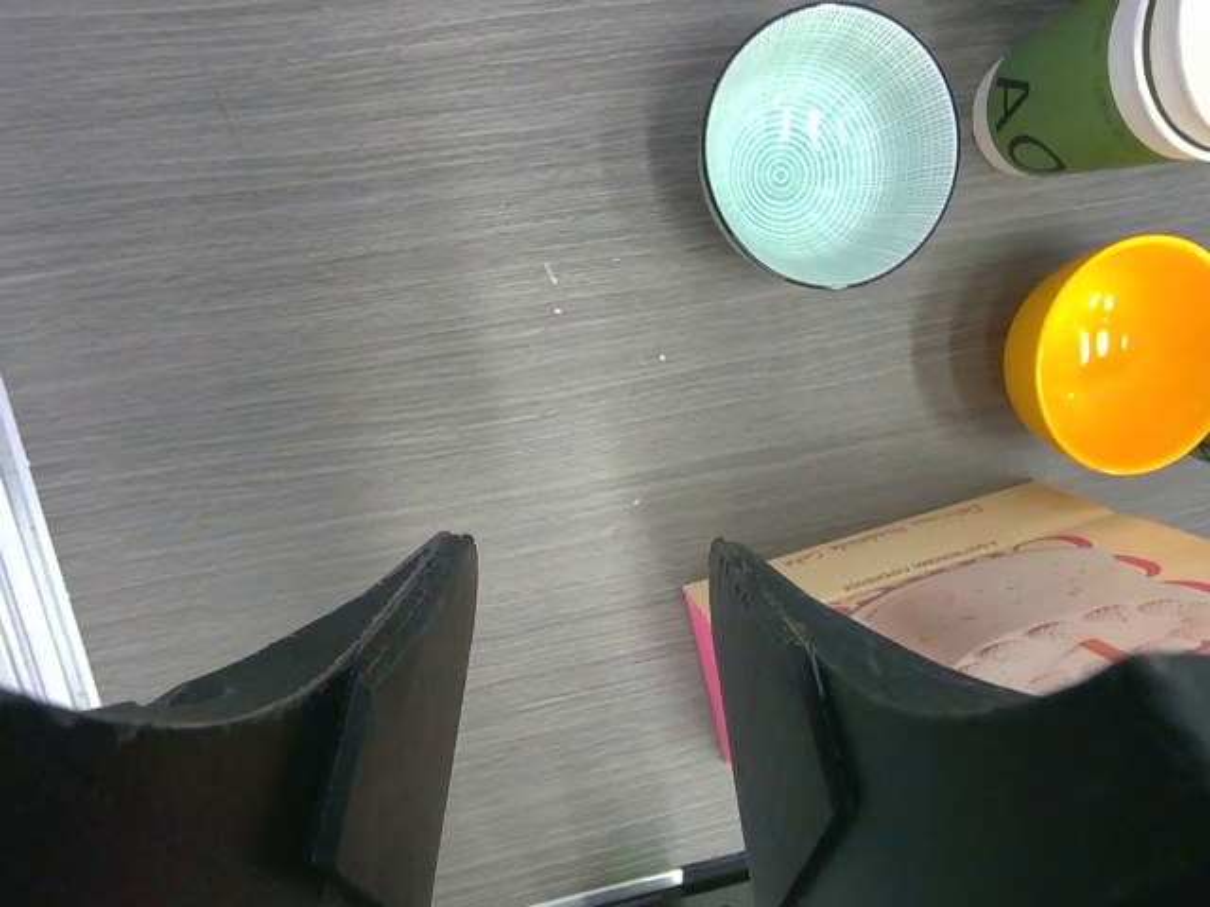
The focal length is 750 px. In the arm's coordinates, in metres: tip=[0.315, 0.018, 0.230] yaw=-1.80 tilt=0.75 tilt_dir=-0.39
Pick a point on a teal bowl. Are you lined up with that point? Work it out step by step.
Teal bowl: pixel (829, 133)
Where the gripper would land if it went straight down: (528, 432)
Error right in the image ~ 0.140 m
Error up in the image ~ 0.139 m
Image right, in the arm's axes = (cos(yaw), sin(yaw)) = (cos(-1.80), sin(-1.80)) = (-0.227, -0.974)
Image up, in the arm's axes = (-sin(yaw), cos(yaw)) = (0.974, -0.227)
Move = error right * image right + error up * image up = 0.140 * (-0.227, -0.974) + 0.139 * (0.974, -0.227) = (0.104, -0.168) m
Goal = tip + move = (0.315, 0.018) + (0.104, -0.168) = (0.419, -0.150) m
Length of the move = sqrt(0.104**2 + (-0.168)**2) = 0.198 m
Lined up (within 0.02 m)? 0.198 >= 0.02, so no
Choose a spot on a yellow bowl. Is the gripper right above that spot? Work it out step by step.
Yellow bowl: pixel (1106, 354)
Where the gripper would land if it went straight down: (528, 432)
Error right in the image ~ 0.298 m
Error up in the image ~ 0.038 m
Image right, in the arm's axes = (cos(yaw), sin(yaw)) = (cos(-1.80), sin(-1.80)) = (-0.227, -0.974)
Image up, in the arm's axes = (-sin(yaw), cos(yaw)) = (0.974, -0.227)
Move = error right * image right + error up * image up = 0.298 * (-0.227, -0.974) + 0.038 * (0.974, -0.227) = (-0.031, -0.299) m
Goal = tip + move = (0.315, 0.018) + (-0.031, -0.299) = (0.284, -0.281) m
Length of the move = sqrt((-0.031)**2 + (-0.299)**2) = 0.301 m
Lined up (within 0.02 m)? 0.301 >= 0.02, so no
